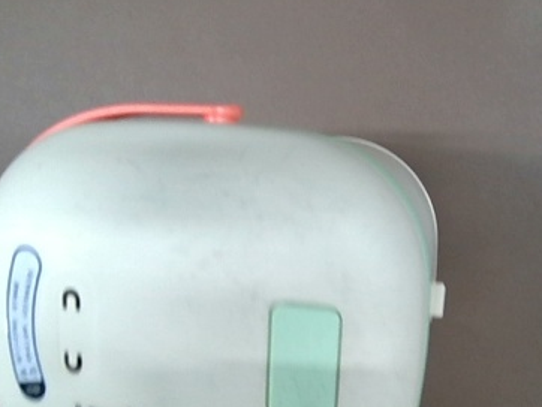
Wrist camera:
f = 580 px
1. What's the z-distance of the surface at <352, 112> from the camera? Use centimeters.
37 centimeters
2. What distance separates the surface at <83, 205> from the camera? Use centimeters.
22 centimeters
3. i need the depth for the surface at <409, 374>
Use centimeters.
21 centimeters
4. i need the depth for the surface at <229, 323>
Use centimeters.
21 centimeters
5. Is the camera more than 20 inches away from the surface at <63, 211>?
No
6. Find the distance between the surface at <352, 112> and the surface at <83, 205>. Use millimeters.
202 millimeters
